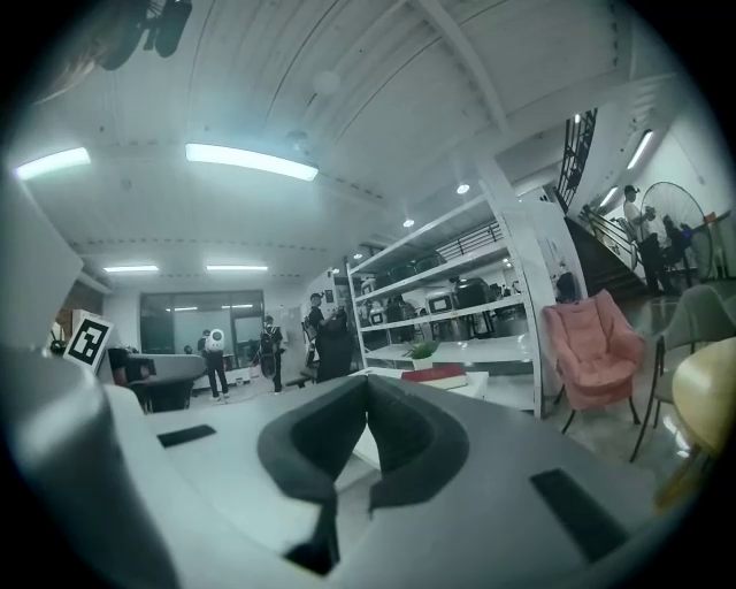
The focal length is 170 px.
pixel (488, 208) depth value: 1.3m
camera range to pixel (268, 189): 1.8m
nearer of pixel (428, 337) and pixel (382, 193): pixel (382, 193)
